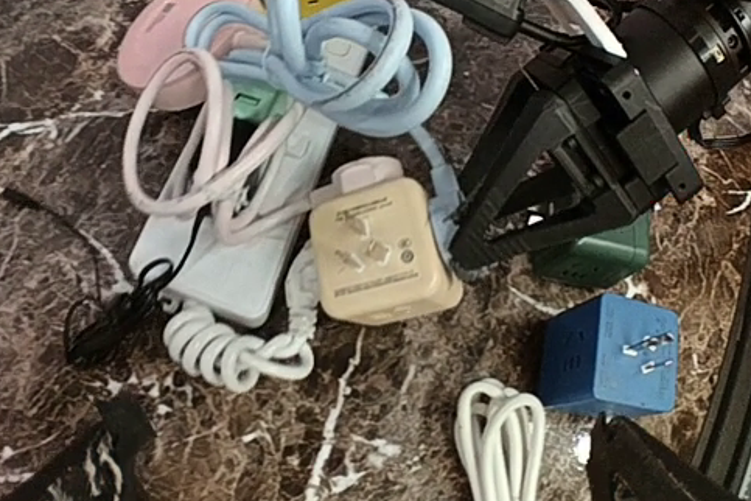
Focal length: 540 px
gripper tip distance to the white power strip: 17.8 centimetres
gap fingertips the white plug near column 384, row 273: 13.8 centimetres
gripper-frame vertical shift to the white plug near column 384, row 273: 4.4 centimetres down
